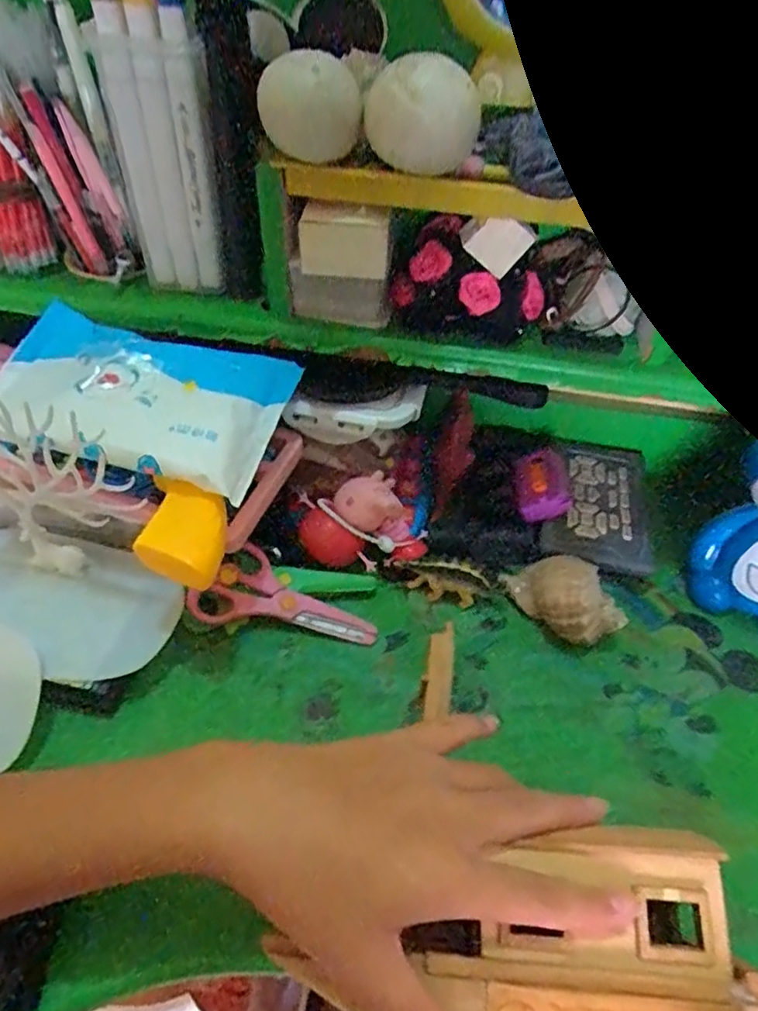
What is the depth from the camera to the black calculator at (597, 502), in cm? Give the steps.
Edge pixels: (601, 446), (602, 571)
Real span across the line of sight: about 10.0 cm
Span in pixels = sqrt((602 - 601)^2 + (571 - 446)^2) = 125 px
Focal length: about 610 px
Distance from the camera = focal length * real span / span in pixels = 610 * 10.0 / 125 = 48.8 cm
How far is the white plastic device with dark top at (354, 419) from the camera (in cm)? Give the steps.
Edge pixels: (283, 420), (421, 410)
Real span across the line of sight: about 9.3 cm
Span in pixels = sqrt((421 - 283)^2 + (420 - 410)^2) = 138 px
Distance from the camera = focal length * real span / span in pixels = 610 * 9.3 / 138 = 41.1 cm
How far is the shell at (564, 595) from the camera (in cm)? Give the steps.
Edge pixels: (539, 560), (590, 646)
Real span across the line of sight: about 6.8 cm
Span in pixels = sqrt((590 - 539)^2 + (646 - 560)^2) = 100 px
Distance from the camera = focal length * real span / span in pixels = 610 * 6.8 / 100 = 41.5 cm
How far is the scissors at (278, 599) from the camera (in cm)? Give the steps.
Edge pixels: (186, 606), (378, 631)
Real span across the line of sight: about 13.0 cm
Span in pixels = sqrt((378 - 186)^2 + (631 - 606)^2) = 194 px
Distance from the camera = focal length * real span / span in pixels = 610 * 13.0 / 194 = 40.9 cm
